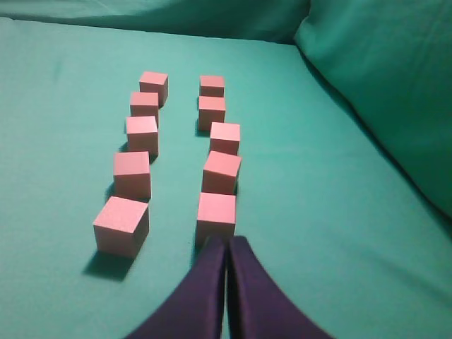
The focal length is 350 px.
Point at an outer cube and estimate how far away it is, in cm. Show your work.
Location: (132, 171)
Edges: (114, 175), (150, 175)
Size in pixels = 150 - 114 = 36 px
Physical size ≈ 2.9 cm
Distance from the camera = focal length * physical size / size in pixels = 350 * 2.9 / 36 = 28.2 cm
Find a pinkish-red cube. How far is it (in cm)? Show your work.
Location: (224, 134)
Edges: (210, 137), (239, 139)
Size in pixels = sqrt((239 - 210)^2 + (139 - 137)^2) = 29 px
Physical size ≈ 2.9 cm
Distance from the camera = focal length * physical size / size in pixels = 350 * 2.9 / 29 = 35.0 cm
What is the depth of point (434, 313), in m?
0.252
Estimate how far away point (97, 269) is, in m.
0.248
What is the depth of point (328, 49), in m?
0.542
